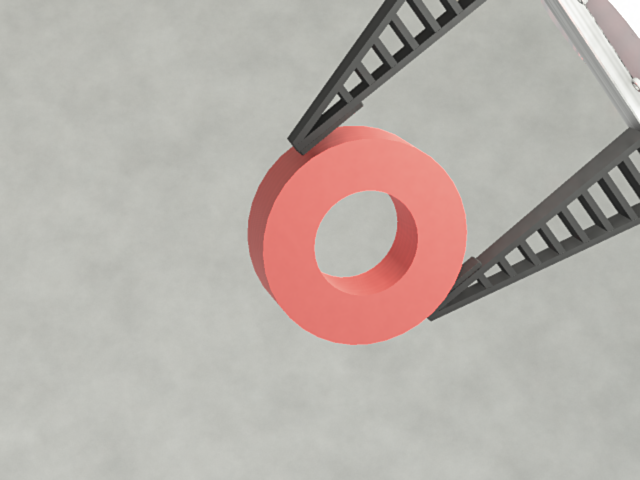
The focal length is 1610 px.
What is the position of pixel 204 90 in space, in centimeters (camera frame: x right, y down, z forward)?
(-13.8, -17.8, 192.5)

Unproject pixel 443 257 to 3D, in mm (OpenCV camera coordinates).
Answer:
(37, 5, 482)

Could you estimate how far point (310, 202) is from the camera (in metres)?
0.465

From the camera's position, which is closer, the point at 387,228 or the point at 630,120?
the point at 630,120

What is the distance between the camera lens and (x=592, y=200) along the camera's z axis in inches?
19.56

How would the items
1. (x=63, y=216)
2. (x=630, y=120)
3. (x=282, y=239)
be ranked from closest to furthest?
(x=282, y=239) → (x=630, y=120) → (x=63, y=216)

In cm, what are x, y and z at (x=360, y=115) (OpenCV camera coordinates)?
(4.8, -14.8, 191.4)

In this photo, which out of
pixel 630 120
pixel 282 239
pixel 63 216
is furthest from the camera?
pixel 63 216

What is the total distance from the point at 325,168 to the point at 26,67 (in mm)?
1523

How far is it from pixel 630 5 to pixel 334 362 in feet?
4.319

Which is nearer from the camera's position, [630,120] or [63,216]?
[630,120]

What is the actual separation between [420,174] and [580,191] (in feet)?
0.181

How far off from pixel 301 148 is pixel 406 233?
0.148 feet

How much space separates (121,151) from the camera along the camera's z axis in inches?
73.96

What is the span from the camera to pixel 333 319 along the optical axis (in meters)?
0.477

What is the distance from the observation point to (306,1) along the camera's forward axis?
1996 mm

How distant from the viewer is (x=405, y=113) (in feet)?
6.290

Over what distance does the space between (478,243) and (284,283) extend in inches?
54.13

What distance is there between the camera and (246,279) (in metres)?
1.799

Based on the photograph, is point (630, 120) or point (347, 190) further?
point (630, 120)

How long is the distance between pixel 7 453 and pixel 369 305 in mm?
1272

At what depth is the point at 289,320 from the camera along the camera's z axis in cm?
177.6

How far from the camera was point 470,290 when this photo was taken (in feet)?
1.636
